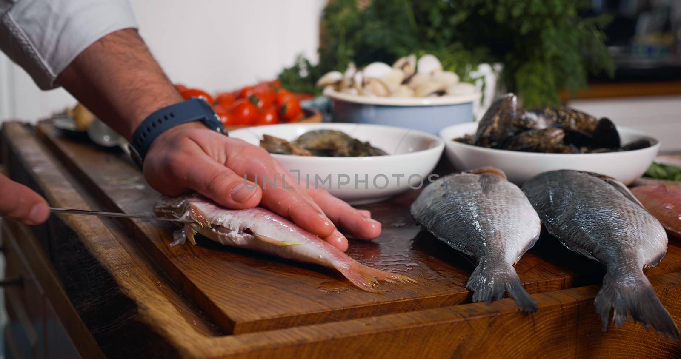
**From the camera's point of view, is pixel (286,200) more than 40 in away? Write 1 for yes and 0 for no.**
0

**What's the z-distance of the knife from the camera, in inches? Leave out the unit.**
25.8

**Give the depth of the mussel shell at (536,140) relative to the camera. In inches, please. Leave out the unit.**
32.2

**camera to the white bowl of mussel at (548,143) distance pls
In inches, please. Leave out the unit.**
32.0

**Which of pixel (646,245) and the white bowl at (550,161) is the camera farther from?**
white bowl at (550,161)

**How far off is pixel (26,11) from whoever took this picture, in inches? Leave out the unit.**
33.9

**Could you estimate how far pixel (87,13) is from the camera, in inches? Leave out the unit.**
33.1

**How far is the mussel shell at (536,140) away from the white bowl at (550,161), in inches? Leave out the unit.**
1.5

